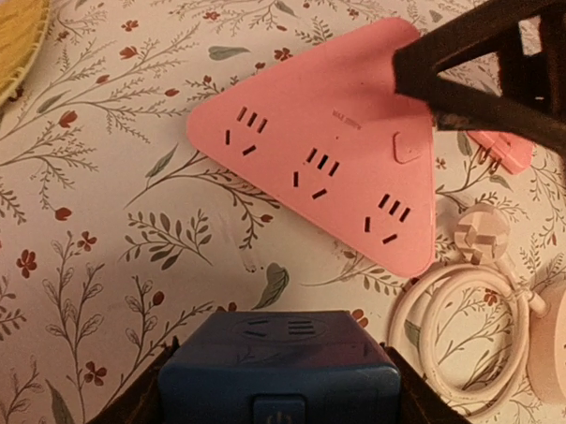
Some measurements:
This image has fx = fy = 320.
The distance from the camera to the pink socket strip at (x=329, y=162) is 0.154 meters.
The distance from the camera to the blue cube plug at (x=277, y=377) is 0.065 meters.
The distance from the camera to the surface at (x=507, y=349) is 0.170 meters.
